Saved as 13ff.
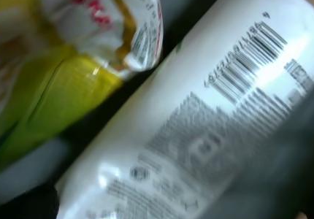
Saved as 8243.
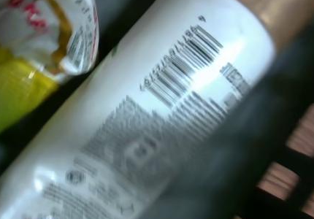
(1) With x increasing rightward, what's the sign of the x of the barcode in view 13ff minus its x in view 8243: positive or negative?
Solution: positive
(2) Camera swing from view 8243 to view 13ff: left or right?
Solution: left
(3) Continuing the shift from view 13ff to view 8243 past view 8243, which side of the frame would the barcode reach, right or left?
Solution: left
